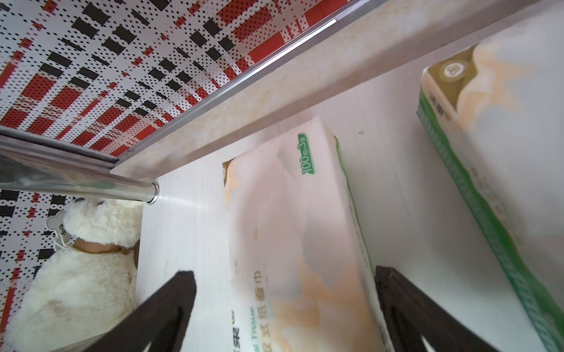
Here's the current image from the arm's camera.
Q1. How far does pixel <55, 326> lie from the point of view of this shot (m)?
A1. 0.259 m

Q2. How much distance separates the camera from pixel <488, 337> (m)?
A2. 0.108 m

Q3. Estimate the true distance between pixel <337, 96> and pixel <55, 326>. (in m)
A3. 0.438 m

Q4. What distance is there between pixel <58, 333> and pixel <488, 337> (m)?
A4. 0.447 m

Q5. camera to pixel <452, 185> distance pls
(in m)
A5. 0.129 m

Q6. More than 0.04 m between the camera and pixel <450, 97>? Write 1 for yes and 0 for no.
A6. 1

